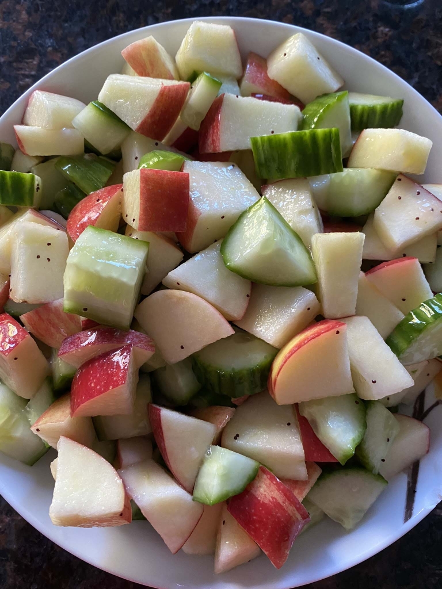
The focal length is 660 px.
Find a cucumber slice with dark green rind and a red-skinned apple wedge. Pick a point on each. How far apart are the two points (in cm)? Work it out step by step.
Cucumber slice with dark green rind: at (267, 248), depth ≈ 23.0 cm
Red-skinned apple wedge: at (270, 515), depth ≈ 23.0 cm
Gap across the image ≈ 9.2 cm
Depth gap = 23.0 − 23.0 = 0.0 cm
Total distance = √(gap across the image² + depth gap²) = √(9.2² + 0.0²) = 9.2 cm
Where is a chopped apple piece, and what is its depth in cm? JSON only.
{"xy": [180, 323], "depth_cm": 24.0}
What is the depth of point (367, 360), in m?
0.239
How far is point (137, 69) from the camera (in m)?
0.264
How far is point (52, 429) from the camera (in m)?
0.238
